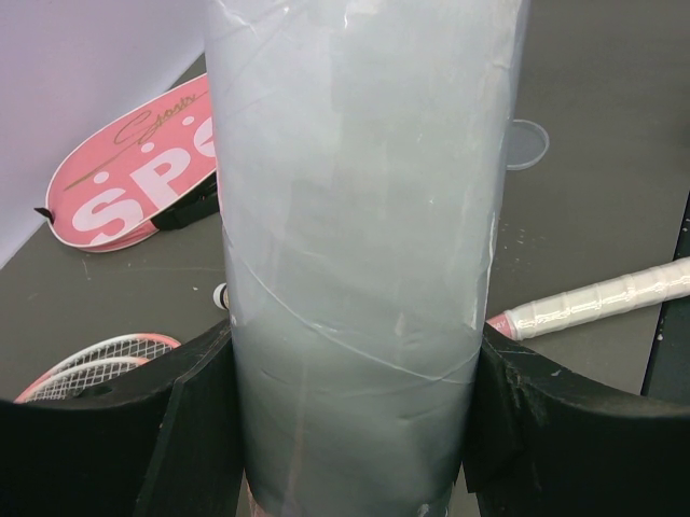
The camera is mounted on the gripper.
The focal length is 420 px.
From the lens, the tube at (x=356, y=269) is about 7.3 cm away.
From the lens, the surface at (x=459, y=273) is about 8.0 cm away.
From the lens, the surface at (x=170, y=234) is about 49.9 cm away.
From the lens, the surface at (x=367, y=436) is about 8.6 cm away.
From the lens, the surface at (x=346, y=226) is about 7.1 cm away.
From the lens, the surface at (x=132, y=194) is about 52.2 cm away.
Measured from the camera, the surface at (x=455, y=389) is 9.2 cm away.
